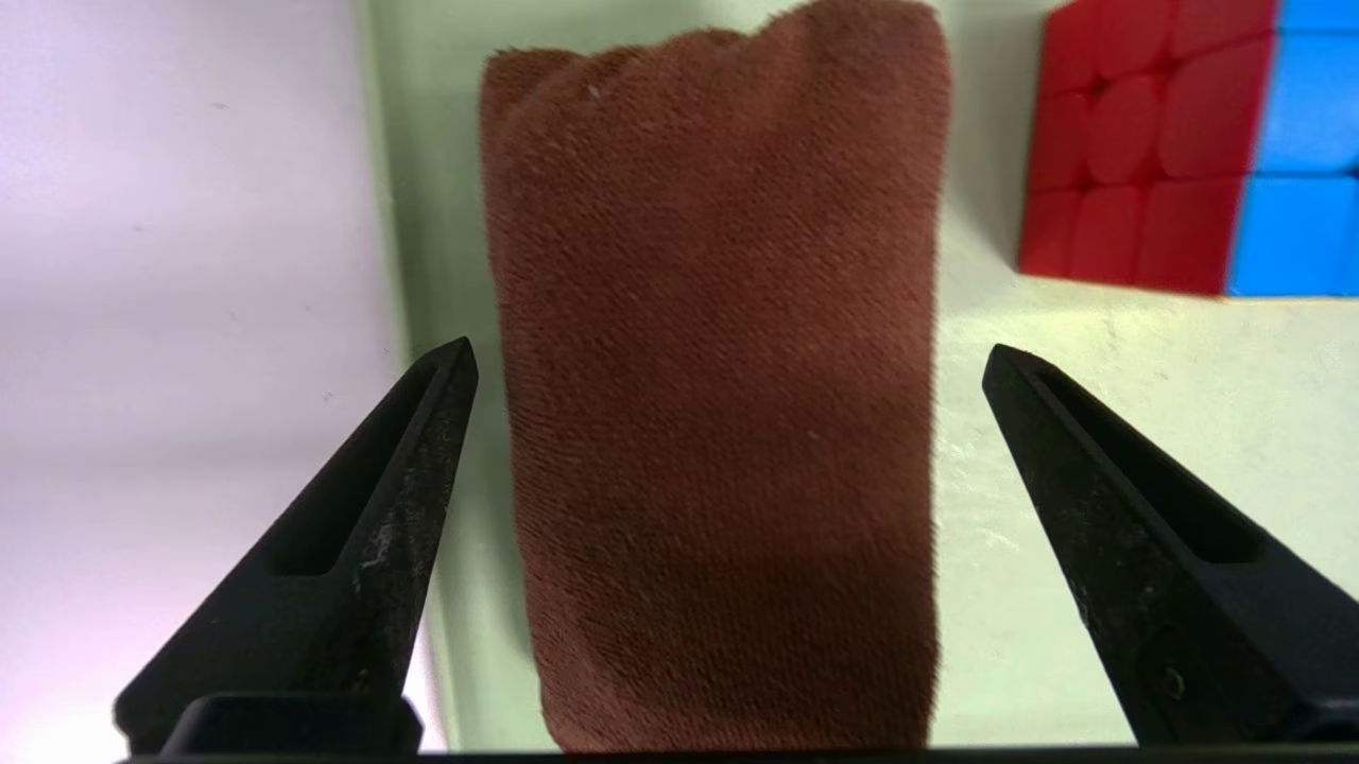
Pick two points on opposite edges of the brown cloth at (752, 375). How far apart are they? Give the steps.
Actual span ~ 6.2 cm
Edge pixels: (506, 378), (930, 373)
Span in pixels = sqrt((930 - 506)**2 + (378 - 373)**2) = 424 px
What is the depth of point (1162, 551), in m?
0.078
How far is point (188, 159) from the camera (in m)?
0.133
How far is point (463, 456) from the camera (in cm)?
14.7
